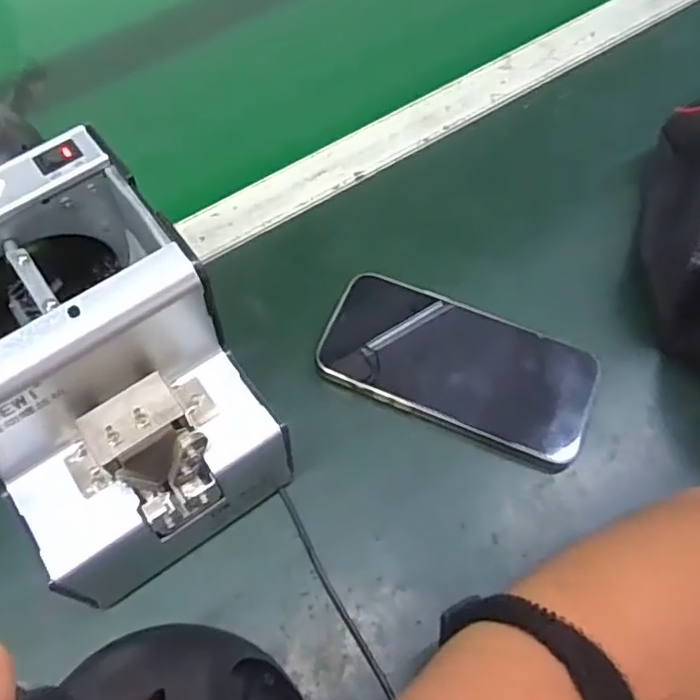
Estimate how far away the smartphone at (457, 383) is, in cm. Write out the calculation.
Edges: (332, 316), (588, 419)
Physical size across the line of sight ≈ 16.9 cm
Size in the image = √((588 − 332)² + (419 − 316)²) = 276 px
Focal length ≈ 660 px
Distance = focal length × physical size ÷ size in the image = 660 × 16.9 ÷ 276 = 40.4 cm
